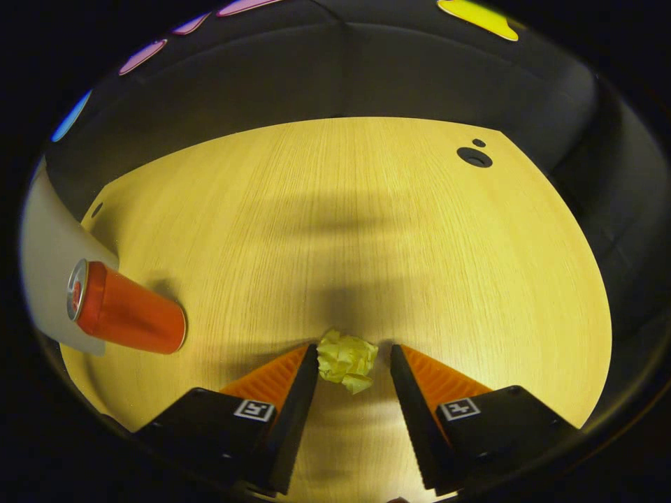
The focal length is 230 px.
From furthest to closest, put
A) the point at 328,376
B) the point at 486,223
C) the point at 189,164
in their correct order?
the point at 189,164, the point at 486,223, the point at 328,376

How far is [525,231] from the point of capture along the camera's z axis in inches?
7.73

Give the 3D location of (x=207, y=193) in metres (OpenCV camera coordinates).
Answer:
(-0.176, -0.090, 0.263)

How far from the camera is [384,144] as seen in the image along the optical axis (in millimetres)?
293

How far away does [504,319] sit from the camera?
148 millimetres

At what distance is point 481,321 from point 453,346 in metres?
0.036

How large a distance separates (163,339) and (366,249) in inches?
7.94

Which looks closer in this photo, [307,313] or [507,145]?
[307,313]

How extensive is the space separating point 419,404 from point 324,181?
25.1cm

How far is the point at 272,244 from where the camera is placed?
0.207 metres

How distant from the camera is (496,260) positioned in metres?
0.180

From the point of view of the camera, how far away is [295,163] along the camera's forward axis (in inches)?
10.92

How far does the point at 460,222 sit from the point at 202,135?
49.7 centimetres

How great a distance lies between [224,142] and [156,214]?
200mm

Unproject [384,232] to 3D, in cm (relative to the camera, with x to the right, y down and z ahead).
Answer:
(4.6, -2.1, 20.5)

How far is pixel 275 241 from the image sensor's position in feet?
0.684

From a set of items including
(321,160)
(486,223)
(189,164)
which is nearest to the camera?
(486,223)

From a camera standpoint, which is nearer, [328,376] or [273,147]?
[328,376]

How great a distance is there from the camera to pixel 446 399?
0.232ft

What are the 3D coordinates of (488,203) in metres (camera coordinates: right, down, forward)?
(0.186, -0.068, 0.221)

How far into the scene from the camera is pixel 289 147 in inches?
11.94

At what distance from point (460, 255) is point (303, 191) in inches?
7.17

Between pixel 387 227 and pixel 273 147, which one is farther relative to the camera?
pixel 273 147
